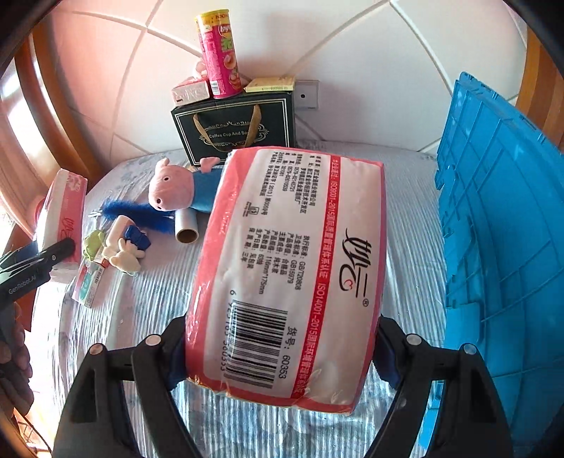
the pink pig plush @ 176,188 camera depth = 32.5 centimetres
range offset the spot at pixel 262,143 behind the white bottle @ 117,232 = 9.5 centimetres
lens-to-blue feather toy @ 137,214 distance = 42.9 centimetres
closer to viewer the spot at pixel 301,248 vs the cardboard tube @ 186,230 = the spot at pixel 301,248
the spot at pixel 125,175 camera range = 58.5 centimetres
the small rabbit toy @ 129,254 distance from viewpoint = 35.4 centimetres
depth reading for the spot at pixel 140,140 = 59.7 centimetres
